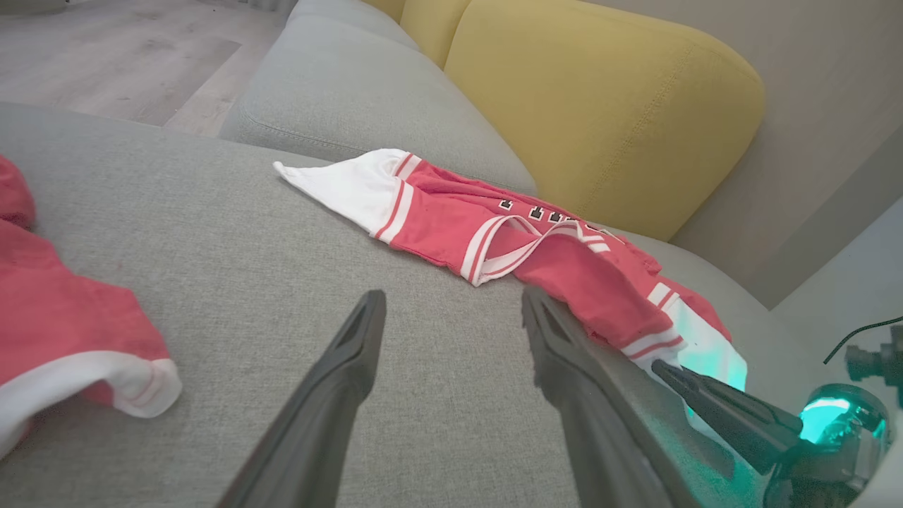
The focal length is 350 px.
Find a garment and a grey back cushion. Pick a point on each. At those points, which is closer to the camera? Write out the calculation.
Garment: at (481, 230), depth ≈ 29.8 cm
Grey back cushion: at (349, 96), depth ≈ 59.1 cm
Comparison: 29.8 < 59.1
Closer: garment
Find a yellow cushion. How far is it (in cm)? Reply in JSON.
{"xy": [619, 99], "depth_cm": 59.5}
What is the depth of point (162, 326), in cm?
16.5
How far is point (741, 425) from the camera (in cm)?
19.3
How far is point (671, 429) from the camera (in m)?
0.239
